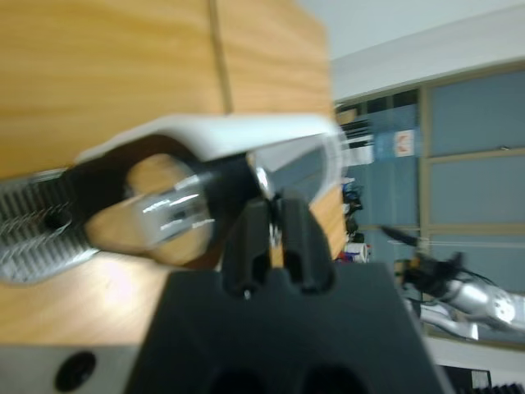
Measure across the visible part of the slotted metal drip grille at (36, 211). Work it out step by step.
Actual size: about 8.6 cm
Opposite edges: (29, 176), (51, 275)
Size in pixels = sqrt((51 - 29)^2 + (275 - 176)^2) = 101 px
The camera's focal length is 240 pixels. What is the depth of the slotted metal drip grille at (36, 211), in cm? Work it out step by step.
Distance from the camera = focal length * actual size / size in pixels = 240 * 8.6 / 101 = 20.4 cm
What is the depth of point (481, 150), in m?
2.312
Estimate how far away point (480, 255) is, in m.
2.501
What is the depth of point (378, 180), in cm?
277.2
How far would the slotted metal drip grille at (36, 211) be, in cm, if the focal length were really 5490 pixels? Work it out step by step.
Distance from the camera = focal length * actual size / size in pixels = 5490 * 8.6 / 101 = 467.5 cm
